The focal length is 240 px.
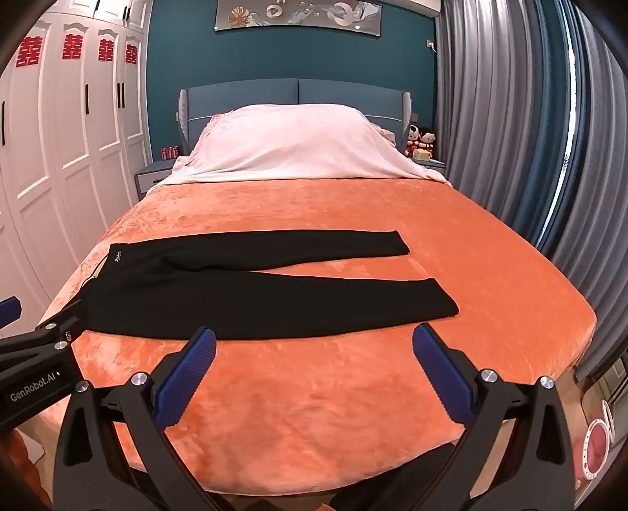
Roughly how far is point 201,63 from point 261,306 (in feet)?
7.101

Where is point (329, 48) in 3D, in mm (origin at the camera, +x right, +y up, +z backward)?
(141, 1758, -1491)

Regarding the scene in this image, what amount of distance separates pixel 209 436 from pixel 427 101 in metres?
2.692

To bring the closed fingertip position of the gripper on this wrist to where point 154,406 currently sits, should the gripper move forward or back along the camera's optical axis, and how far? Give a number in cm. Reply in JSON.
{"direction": "back", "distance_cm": 7.0}

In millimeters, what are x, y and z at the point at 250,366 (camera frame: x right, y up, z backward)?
(-99, -176, -351)

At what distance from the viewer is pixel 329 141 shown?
1.159 metres

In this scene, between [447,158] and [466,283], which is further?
[447,158]

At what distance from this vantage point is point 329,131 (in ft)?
3.794

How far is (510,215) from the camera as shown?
47.47 inches

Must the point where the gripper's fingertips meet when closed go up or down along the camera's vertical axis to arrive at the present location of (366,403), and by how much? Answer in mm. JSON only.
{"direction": "down", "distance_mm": 178}

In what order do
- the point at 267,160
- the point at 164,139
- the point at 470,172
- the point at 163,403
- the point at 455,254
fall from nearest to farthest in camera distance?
1. the point at 163,403
2. the point at 455,254
3. the point at 267,160
4. the point at 470,172
5. the point at 164,139

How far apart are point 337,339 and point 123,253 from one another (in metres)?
0.663

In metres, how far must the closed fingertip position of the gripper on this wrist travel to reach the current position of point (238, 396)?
0.267

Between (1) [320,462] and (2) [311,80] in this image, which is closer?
(1) [320,462]

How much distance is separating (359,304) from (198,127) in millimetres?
1869

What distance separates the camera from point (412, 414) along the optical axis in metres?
0.280

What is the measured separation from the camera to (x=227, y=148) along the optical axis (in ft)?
3.959

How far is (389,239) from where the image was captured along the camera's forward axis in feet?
2.285

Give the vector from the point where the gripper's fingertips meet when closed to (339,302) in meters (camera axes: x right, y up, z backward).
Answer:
(0.052, -0.055, -0.344)

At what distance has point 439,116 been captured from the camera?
181.7 cm

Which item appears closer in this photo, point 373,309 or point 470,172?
point 373,309

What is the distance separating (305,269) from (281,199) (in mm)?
451

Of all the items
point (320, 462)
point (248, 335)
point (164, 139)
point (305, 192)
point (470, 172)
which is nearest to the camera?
point (320, 462)

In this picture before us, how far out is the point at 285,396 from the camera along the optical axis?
1.024 ft

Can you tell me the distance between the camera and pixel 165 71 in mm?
1386

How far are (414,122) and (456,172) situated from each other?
2.247ft

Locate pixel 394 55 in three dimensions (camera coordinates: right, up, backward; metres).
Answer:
(0.745, 1.827, -1.550)
